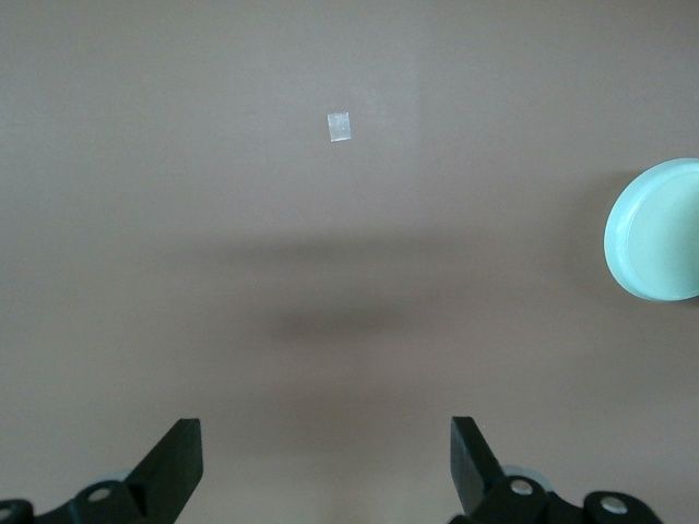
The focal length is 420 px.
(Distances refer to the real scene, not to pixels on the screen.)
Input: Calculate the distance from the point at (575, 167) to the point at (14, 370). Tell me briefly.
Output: About 74.8 centimetres.
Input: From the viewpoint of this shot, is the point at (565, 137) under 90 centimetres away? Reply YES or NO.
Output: YES
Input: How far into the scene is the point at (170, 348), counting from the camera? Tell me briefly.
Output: 54.1 centimetres or so.
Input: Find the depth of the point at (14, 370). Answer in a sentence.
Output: The point at (14, 370) sits about 54.1 centimetres away.
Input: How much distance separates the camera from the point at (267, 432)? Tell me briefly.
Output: Roughly 57.1 centimetres.
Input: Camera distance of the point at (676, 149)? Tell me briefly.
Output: 50.4 centimetres or so.
